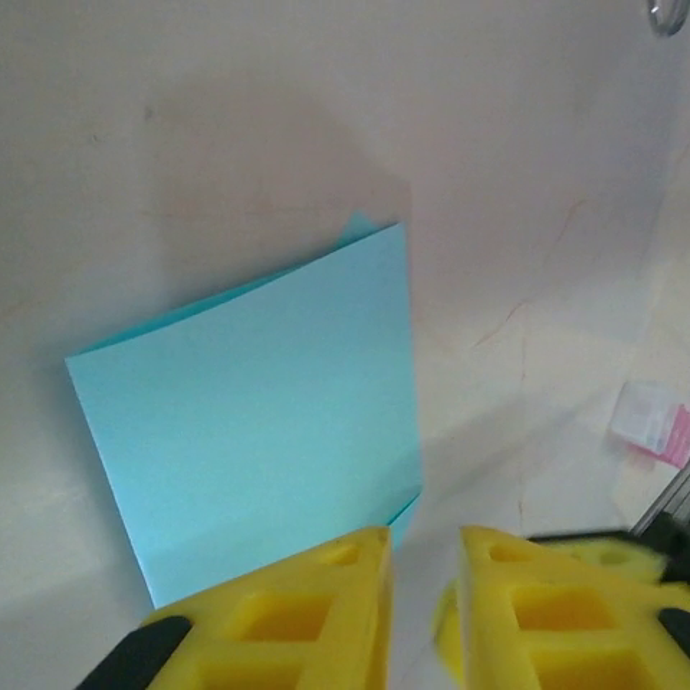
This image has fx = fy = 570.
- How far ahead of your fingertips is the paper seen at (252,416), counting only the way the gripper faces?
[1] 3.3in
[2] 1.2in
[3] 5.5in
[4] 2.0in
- [4] 2.0in
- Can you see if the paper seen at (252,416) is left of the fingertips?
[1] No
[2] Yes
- [2] Yes
